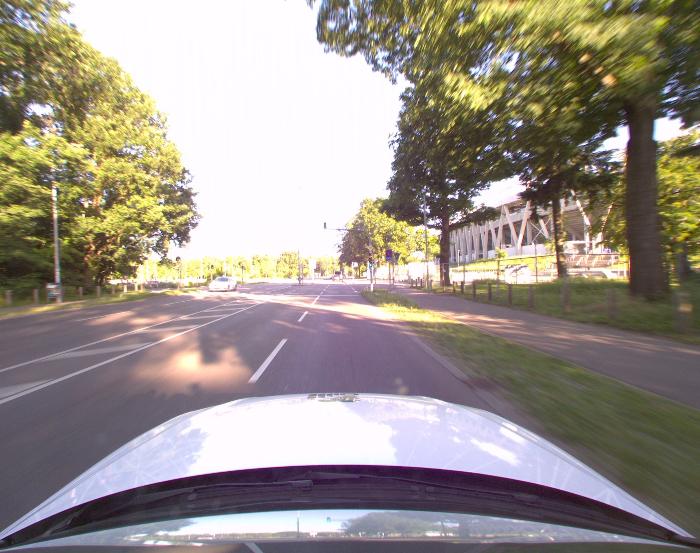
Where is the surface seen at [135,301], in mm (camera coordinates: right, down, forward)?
(-12447, 1452, 17380)

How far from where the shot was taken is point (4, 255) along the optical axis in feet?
52.9

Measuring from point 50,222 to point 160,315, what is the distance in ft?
61.6

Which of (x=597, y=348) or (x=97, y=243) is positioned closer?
(x=597, y=348)

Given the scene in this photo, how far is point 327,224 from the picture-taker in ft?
88.5

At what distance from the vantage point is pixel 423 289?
1045 inches

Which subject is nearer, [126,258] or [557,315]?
[557,315]

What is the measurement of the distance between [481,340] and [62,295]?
24.3 meters

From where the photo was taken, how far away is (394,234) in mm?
73270

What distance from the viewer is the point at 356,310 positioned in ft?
44.4

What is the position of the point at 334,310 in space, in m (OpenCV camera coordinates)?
(-0.71, 1.46, 13.57)

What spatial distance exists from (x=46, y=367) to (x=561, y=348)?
917cm

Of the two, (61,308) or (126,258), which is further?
(126,258)

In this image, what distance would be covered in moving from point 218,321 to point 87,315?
6.04m

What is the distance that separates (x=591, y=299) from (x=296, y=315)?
10.8 metres

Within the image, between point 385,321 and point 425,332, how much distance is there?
2.23 meters

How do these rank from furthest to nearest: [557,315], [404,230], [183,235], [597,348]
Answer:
[404,230], [183,235], [557,315], [597,348]

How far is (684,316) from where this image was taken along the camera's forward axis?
23.0 ft

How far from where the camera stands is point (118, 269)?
29.0 metres

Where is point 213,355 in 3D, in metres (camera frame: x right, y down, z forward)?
(-2.65, 1.51, 5.90)

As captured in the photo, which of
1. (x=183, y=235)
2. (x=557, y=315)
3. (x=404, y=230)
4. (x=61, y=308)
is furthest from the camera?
(x=404, y=230)

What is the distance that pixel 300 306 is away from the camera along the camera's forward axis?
1508cm

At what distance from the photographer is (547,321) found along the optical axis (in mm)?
9302
